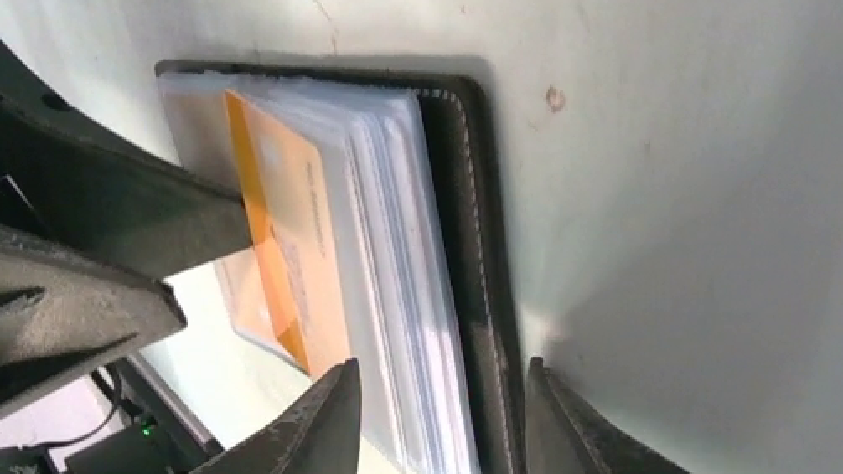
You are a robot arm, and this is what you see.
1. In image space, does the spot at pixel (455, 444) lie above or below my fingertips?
below
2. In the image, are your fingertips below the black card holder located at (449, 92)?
yes
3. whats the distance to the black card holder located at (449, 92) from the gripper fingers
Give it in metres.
0.057 m
